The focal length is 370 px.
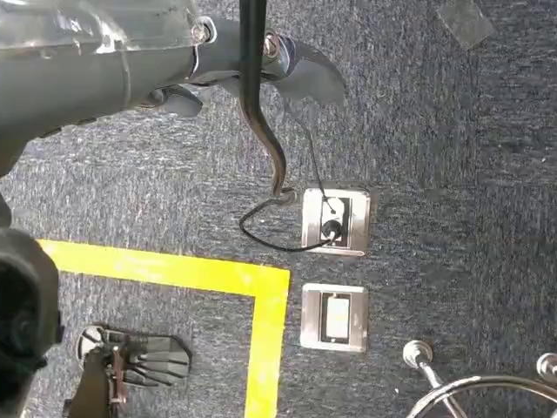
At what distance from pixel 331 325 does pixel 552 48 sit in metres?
0.604

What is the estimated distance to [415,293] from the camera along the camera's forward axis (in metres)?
0.671

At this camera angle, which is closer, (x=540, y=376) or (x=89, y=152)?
(x=540, y=376)

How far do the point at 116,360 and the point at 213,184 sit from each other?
378 mm

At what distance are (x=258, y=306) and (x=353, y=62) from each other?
0.485 metres

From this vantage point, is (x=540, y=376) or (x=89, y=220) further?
(x=89, y=220)

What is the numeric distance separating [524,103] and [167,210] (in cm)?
66.5

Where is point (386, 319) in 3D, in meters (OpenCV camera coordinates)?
(0.191, 0.196, 0.676)

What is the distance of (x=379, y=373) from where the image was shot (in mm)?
678

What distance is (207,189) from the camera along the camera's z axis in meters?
0.719

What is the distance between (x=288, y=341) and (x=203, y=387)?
7.67 inches

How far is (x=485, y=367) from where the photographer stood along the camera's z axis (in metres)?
0.658

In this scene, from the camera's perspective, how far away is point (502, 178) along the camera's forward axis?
657mm

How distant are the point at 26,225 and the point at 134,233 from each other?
258mm

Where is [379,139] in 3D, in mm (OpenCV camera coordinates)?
(179, -124, 681)

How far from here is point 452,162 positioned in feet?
2.187

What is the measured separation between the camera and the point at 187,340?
71.9 cm

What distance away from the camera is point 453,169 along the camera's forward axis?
0.666 meters

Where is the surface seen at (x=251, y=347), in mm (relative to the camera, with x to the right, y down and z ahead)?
(-53, 262, 705)

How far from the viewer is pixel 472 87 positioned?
66.5 centimetres
